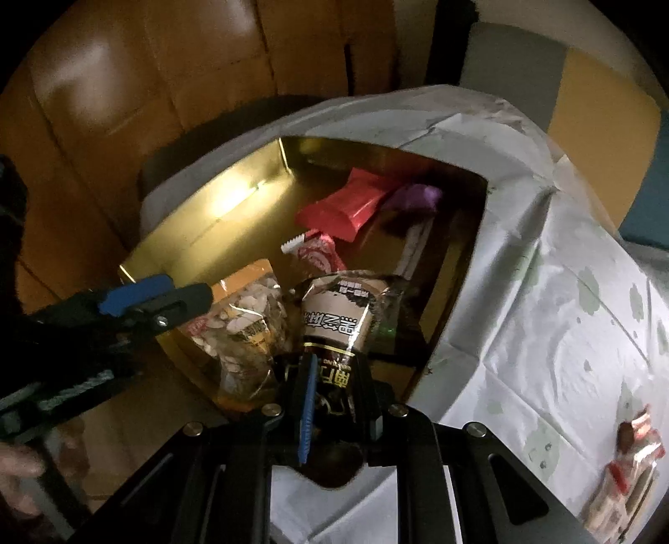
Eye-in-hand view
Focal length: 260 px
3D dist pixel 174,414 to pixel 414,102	29.4 inches.
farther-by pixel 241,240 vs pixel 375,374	3.8 inches.
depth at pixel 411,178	9.8 inches.
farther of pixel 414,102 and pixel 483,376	Pixel 414,102.
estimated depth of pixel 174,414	6.7 inches.
